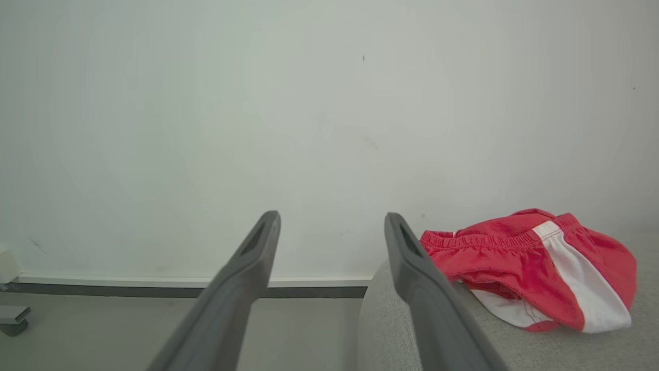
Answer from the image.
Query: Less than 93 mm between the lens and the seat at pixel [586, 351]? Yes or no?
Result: no
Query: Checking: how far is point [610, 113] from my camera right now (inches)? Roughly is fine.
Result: around 20 in
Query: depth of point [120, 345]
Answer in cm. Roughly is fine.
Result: around 60 cm
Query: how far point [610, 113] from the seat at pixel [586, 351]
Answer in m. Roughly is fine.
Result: around 0.54 m
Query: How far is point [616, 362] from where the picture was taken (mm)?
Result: around 180 mm
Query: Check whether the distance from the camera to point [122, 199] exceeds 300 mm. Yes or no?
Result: yes
